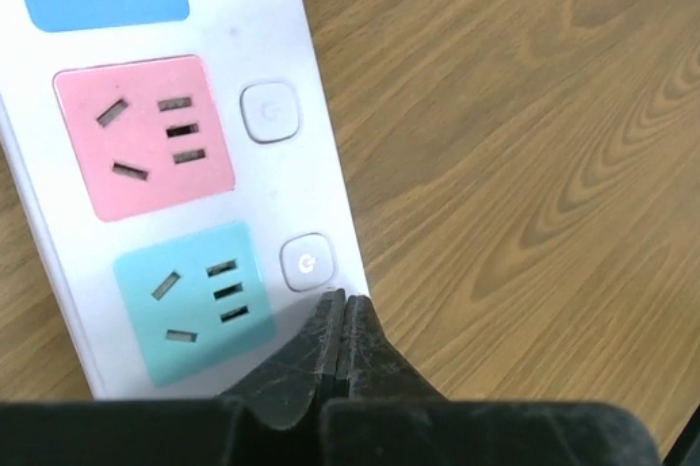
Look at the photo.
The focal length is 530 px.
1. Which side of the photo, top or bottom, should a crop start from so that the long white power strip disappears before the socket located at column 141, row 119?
top
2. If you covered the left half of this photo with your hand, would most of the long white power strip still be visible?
no
